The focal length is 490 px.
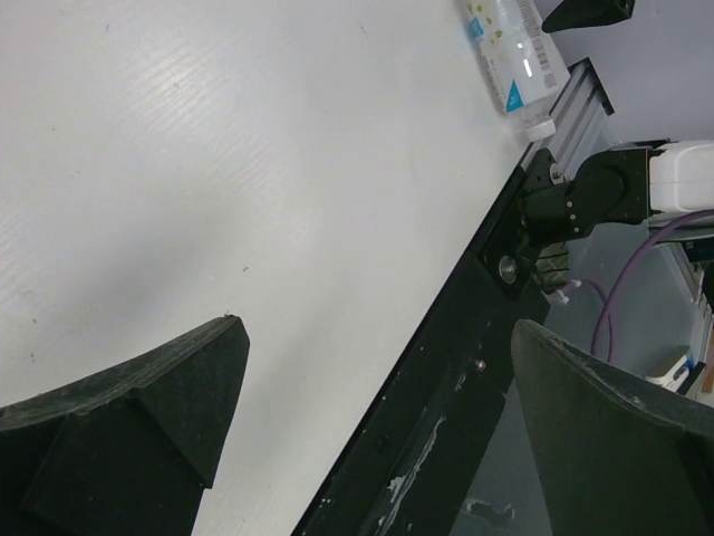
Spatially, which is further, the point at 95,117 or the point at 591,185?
the point at 591,185

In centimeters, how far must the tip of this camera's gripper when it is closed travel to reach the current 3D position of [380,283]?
25.2

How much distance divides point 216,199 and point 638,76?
632 millimetres

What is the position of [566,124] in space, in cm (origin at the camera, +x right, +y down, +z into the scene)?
(27.5, -18.9, 61.8)

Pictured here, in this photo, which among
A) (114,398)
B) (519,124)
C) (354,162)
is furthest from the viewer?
(519,124)

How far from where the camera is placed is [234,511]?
1.012ft

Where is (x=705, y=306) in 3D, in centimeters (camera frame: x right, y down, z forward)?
(67.2, 7.4, 87.8)

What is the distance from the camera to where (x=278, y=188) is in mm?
354

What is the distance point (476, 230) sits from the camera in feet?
1.61

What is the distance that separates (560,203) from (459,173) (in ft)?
0.35

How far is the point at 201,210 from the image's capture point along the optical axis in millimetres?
319

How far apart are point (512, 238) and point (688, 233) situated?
407 millimetres

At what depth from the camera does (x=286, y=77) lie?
36.9cm

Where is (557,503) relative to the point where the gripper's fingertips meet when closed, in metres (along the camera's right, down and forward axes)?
(0.038, 0.034, -0.046)

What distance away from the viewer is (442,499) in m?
0.41

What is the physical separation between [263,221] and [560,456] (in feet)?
0.91

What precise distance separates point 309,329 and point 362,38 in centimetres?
25.5

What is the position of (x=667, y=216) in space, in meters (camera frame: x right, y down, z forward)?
(0.277, -0.046, 0.410)

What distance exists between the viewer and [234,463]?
1.024 feet

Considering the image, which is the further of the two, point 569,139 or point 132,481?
point 569,139

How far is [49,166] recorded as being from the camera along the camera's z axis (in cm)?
27.2

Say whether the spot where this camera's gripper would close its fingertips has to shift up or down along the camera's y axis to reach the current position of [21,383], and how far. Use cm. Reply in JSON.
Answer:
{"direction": "down", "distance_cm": 4.0}

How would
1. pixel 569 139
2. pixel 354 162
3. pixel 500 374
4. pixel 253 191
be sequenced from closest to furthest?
pixel 253 191 → pixel 354 162 → pixel 500 374 → pixel 569 139

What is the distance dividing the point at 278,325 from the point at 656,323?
0.66 meters

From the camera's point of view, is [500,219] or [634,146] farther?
[500,219]

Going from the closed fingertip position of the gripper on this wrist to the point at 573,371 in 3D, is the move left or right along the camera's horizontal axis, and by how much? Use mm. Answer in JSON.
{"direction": "right", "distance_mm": 38}

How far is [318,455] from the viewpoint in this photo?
348 mm
